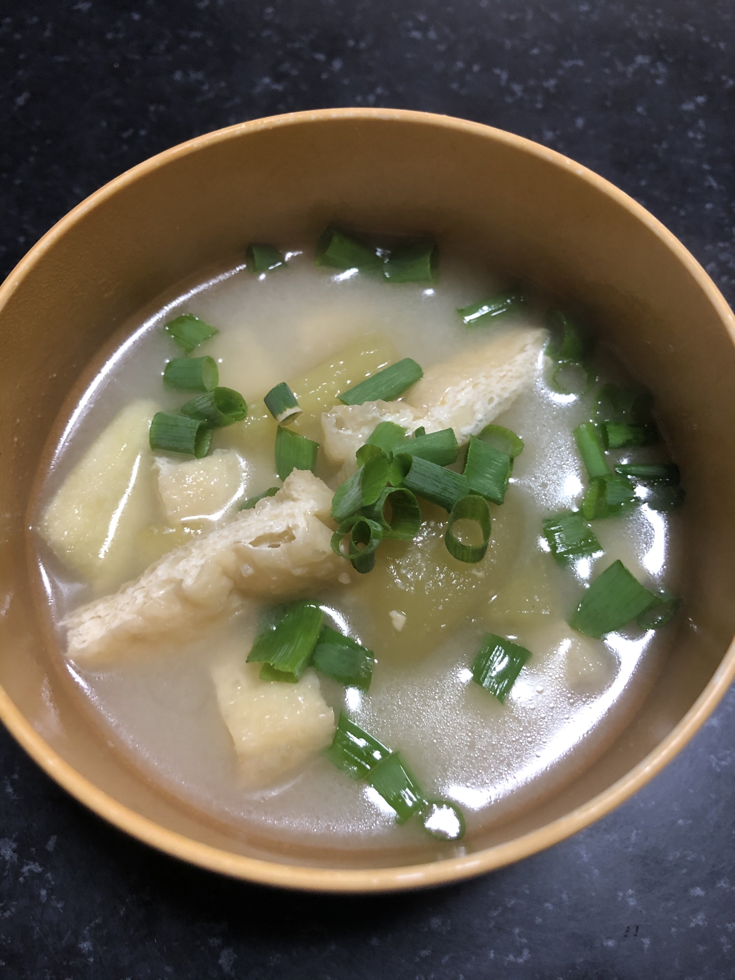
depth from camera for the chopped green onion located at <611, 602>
Around 147 mm

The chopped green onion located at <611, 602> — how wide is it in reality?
Around 8 mm

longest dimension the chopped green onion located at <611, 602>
Around 12 mm

